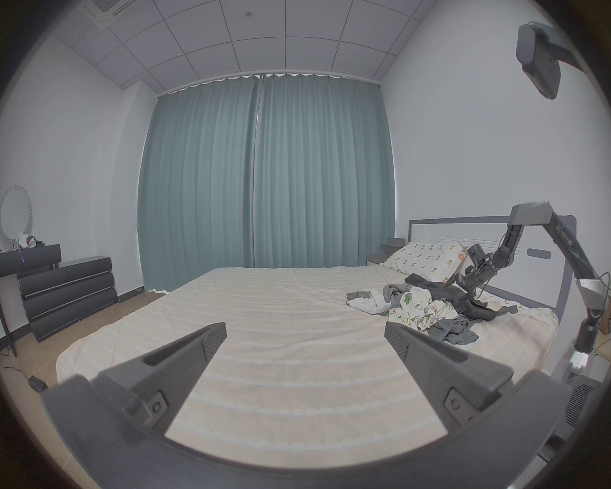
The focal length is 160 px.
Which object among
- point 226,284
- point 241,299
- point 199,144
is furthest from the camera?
point 199,144

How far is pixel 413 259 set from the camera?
3.877 ft

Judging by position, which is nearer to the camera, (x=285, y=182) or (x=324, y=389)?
(x=324, y=389)

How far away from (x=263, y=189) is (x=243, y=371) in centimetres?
166.0

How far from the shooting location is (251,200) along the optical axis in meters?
1.699

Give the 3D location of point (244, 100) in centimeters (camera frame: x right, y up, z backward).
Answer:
(-74.9, 179.5, -157.4)

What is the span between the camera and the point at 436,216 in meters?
1.189

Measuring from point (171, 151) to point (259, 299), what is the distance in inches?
86.69

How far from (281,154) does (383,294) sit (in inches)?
66.58

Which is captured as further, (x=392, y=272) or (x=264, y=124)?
(x=264, y=124)

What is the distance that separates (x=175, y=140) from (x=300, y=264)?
224.8 cm

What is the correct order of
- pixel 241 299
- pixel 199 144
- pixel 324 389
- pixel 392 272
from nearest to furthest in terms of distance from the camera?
1. pixel 324 389
2. pixel 241 299
3. pixel 392 272
4. pixel 199 144

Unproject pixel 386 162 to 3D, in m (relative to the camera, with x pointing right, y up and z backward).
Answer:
(1.020, 1.005, -1.783)

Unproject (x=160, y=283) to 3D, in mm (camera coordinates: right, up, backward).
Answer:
(-1932, -533, -1737)

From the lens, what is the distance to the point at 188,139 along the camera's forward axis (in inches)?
61.94

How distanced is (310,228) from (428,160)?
1364mm

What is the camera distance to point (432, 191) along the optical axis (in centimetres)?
120.5

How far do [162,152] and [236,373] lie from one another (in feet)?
8.434

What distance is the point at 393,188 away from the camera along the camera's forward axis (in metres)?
1.813

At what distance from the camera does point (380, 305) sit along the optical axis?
61.5 centimetres

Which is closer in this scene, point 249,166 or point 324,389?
point 324,389

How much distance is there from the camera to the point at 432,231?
47.87 inches

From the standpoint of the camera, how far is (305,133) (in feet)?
5.517
